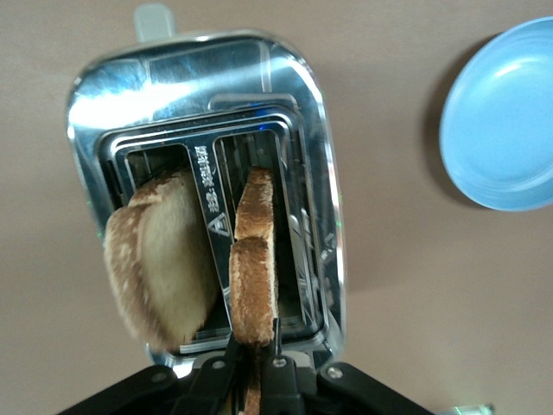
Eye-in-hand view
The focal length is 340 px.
Operator: please estimate depth for pixel (85, 316)
In cm, please. Leave out the unit.
Robot: 43.5
Operator: How far is pixel (163, 236) from where the picture was taken? In cm, please. Leave out the unit.
Robot: 18.9
Operator: Judging from the image, how far is pixel (351, 64) from pixel (163, 236)? In cm, please. Leave out the unit.
Robot: 27.2
